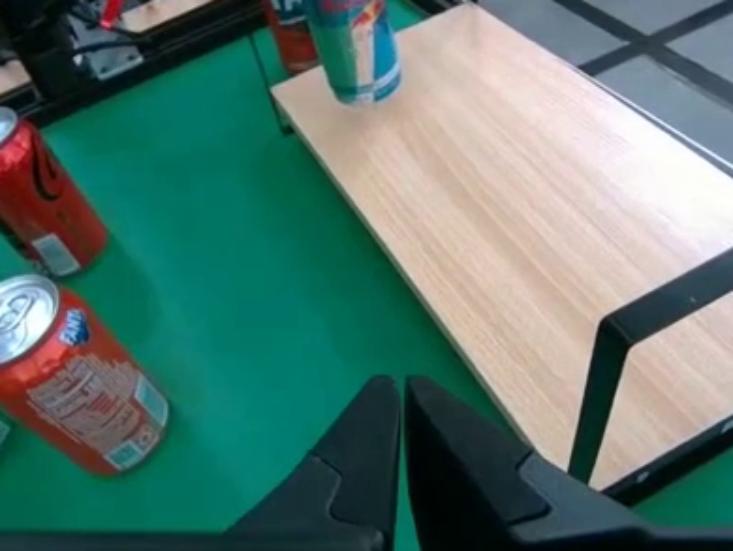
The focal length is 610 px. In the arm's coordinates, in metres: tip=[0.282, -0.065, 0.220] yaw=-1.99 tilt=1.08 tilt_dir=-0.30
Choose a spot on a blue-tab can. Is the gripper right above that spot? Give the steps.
Blue-tab can: pixel (352, 72)
Where the gripper would land: below the image
Gap right in the image ≈ -0.036 m
Gap up in the image ≈ 0.331 m
Image right, in the arm's axes = (cos(yaw), sin(yaw)) = (cos(-1.99), sin(-1.99)) = (-0.407, -0.913)
Image up, in the arm's axes = (-sin(yaw), cos(yaw)) = (0.913, -0.407)
Move = gap right · image right + gap up · image up = -0.036 · (-0.407, -0.913) + 0.331 · (0.913, -0.407) = (0.317, -0.102) m
New position = tip + move = (0.282, -0.065) + (0.317, -0.102) = (0.599, -0.167) m
Distance to move = √(0.317² + (-0.102)²) = 0.333 m
Lined up (within 0.02 m)? 0.333 ≥ 0.02, so no
